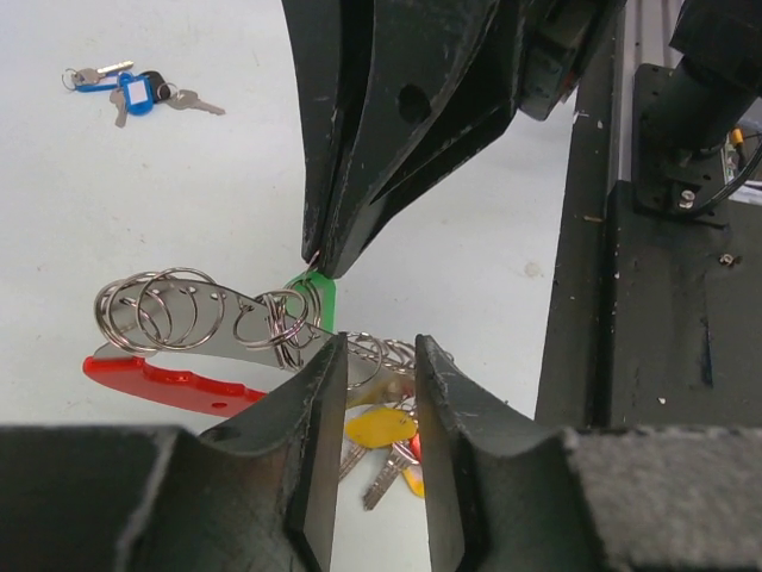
Q: Which of the plain silvery key near (183, 100) or the yellow tag near (379, 428) could the wrist camera touch with a shorter straight move?
A: the yellow tag
Q: If the image were flipped top-to-bottom, would the plain silvery key near (183, 100) lie to the left or right of the yellow tag near (379, 428)?
A: left
Q: Does `assert z(the blue key near (136, 86)) <= z(the yellow tag near (379, 428))` pass, with z the distance along the camera's optical axis?
A: no
Q: To reach the yellow tag near (379, 428) starting at the plain silvery key near (183, 100), which would be the wrong way to move in the image, left or right?
A: left
Q: Compared with the spot now at the image centre, does the blue key near (136, 86) slip out of the picture later or earlier when the camera turns right?
A: earlier
